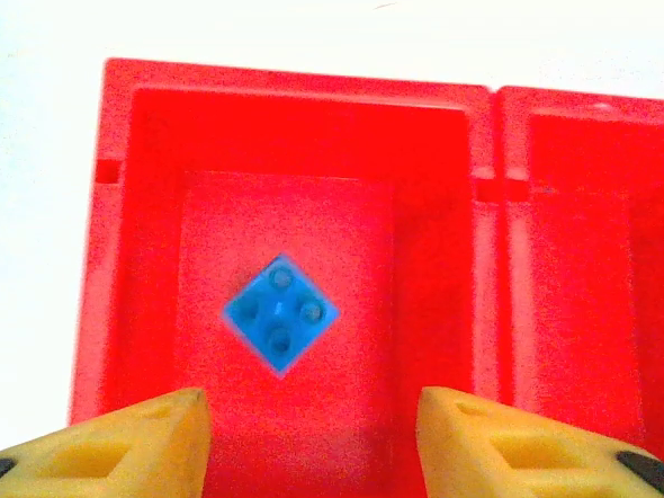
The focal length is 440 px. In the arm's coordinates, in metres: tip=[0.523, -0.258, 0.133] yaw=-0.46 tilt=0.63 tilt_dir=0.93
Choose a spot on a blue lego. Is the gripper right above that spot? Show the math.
Blue lego: pixel (280, 311)
Where the gripper would land: (291, 377)
Error right in the image ≈ -0.003 m
Error up in the image ≈ 0.023 m
Image right, in the arm's axes = (cos(yaw), sin(yaw)) = (cos(-0.46), sin(-0.46)) = (0.896, -0.444)
Image up, in the arm's axes = (-sin(yaw), cos(yaw)) = (0.444, 0.896)
Move = error right × image right + error up × image up = -0.003 × (0.896, -0.444) + 0.023 × (0.444, 0.896) = (0.008, 0.022) m
New position = tip + move = (0.523, -0.258) + (0.008, 0.022) = (0.531, -0.236) m
Length of the move = √(0.008² + 0.022²) = 0.023 m
Lined up (within 0.02 m)? 0.023 ≥ 0.02, so no
